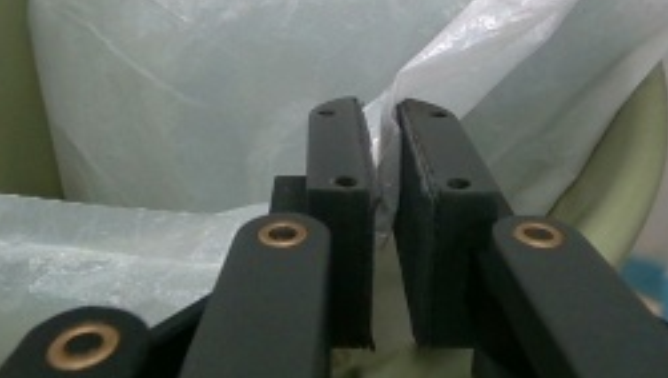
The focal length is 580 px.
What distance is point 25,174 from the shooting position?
0.20 meters

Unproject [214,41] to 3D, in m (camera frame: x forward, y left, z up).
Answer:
(0.159, 0.033, 0.041)

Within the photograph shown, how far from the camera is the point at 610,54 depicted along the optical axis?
0.395 feet

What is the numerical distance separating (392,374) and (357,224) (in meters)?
0.03

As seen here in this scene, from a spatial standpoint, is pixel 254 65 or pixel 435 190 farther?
pixel 254 65

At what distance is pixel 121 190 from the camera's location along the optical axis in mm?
182

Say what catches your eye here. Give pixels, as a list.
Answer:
- film (525, 73)

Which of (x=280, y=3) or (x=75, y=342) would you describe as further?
(x=280, y=3)

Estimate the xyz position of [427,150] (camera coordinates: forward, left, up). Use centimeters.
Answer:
(9.2, -1.5, 0.6)

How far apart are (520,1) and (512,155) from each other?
0.03 metres

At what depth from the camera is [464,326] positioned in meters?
0.08

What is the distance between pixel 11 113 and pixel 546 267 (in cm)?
18.9

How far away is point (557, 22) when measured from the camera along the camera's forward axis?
0.370 feet

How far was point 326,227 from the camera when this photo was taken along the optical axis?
7.7cm

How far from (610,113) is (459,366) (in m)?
0.07

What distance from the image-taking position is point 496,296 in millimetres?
72

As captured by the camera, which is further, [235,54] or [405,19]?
[235,54]

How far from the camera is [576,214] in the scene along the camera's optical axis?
120 millimetres
